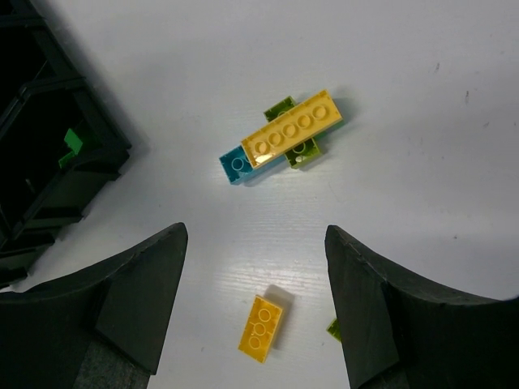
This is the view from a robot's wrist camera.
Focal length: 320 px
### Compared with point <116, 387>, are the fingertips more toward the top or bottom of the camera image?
top

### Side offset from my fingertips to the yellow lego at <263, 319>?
right 0.3 centimeters

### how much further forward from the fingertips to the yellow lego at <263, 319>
2.6 centimeters

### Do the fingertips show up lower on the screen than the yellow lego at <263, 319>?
no

